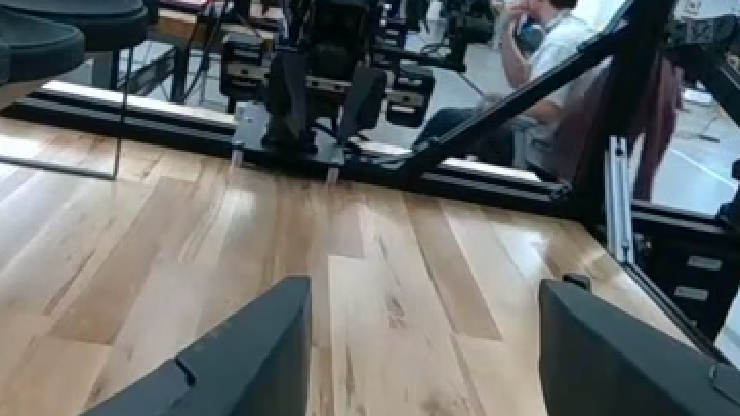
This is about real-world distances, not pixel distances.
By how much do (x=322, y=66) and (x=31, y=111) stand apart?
0.313m

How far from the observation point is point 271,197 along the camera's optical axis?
66.2cm

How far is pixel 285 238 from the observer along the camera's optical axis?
22.96 inches

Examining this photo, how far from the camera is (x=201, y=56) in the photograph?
1777 millimetres

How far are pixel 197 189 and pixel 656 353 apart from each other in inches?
23.45

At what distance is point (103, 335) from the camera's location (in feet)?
1.309

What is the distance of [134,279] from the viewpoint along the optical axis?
46.5 cm

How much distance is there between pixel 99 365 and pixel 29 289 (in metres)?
0.090

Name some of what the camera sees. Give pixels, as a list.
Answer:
- seated person (554, 19)

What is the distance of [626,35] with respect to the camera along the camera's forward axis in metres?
0.727

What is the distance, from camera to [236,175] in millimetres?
697

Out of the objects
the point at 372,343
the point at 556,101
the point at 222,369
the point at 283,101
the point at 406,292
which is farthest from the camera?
the point at 556,101

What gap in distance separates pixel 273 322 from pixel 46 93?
73.2 centimetres

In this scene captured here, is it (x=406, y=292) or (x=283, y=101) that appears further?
(x=283, y=101)

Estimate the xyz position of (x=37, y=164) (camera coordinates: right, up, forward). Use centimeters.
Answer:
(-30.3, 3.9, 60.4)

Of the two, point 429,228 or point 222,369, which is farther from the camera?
point 429,228

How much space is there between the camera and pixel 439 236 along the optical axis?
0.671 metres

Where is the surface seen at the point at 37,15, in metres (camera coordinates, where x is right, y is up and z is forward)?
(-0.187, 0.109, 0.371)
